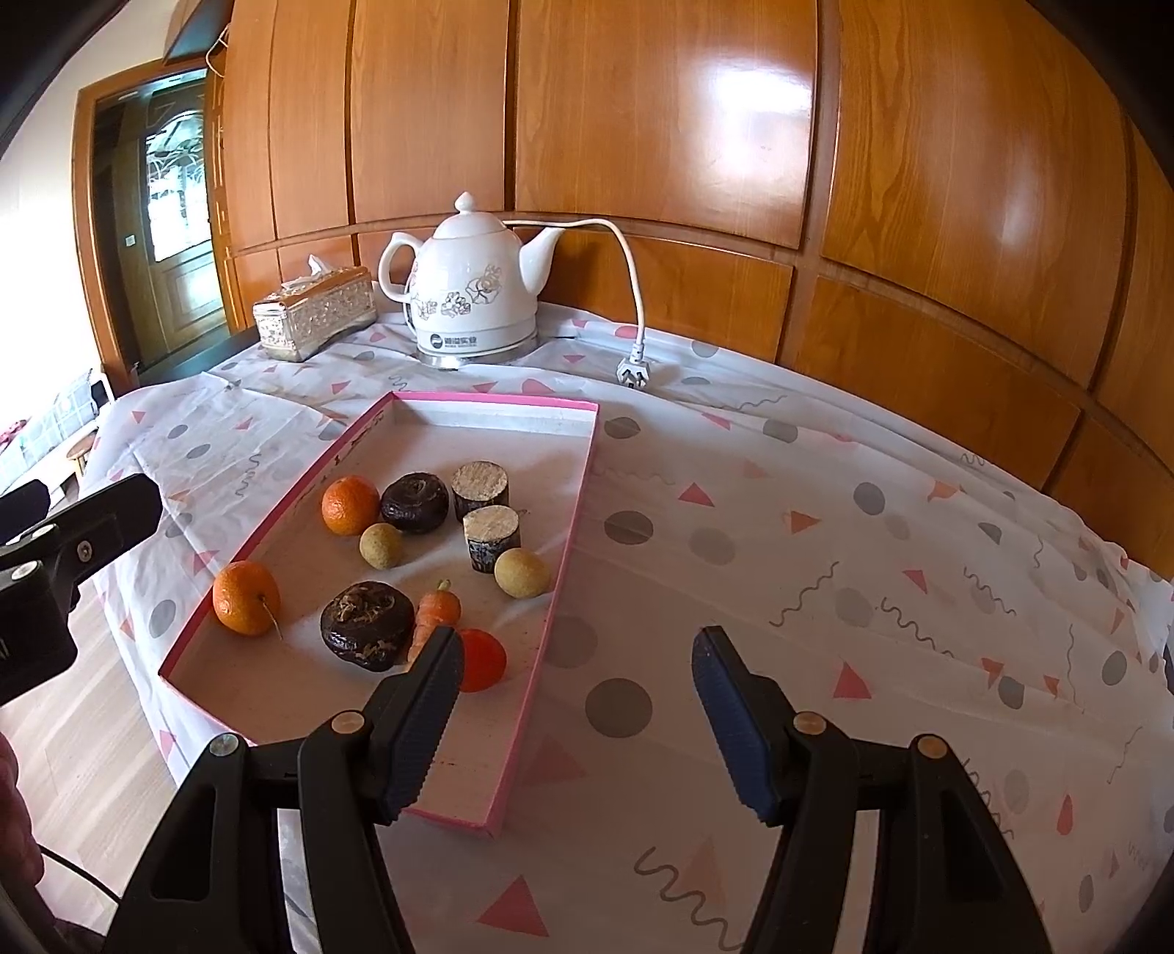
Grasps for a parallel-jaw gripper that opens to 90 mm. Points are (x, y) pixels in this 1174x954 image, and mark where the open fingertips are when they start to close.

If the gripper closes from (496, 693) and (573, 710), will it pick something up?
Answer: Yes

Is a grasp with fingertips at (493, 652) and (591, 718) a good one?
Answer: Yes

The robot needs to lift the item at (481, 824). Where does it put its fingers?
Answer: [[519, 647], [574, 664]]

